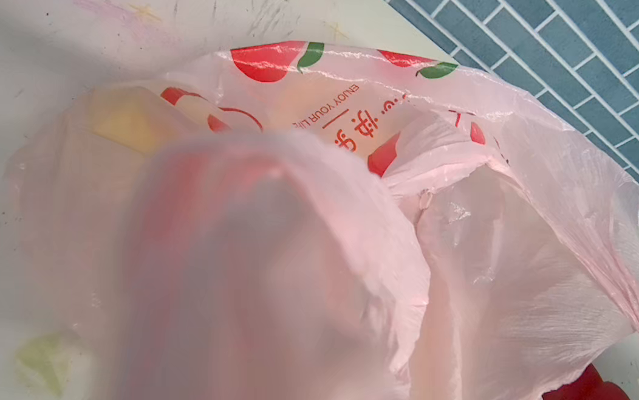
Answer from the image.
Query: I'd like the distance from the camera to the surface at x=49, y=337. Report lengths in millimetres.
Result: 240 mm
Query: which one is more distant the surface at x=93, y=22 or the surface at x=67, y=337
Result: The surface at x=93, y=22
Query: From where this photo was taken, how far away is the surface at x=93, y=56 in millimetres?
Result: 322 mm
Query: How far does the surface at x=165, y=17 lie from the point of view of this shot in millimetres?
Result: 367 mm
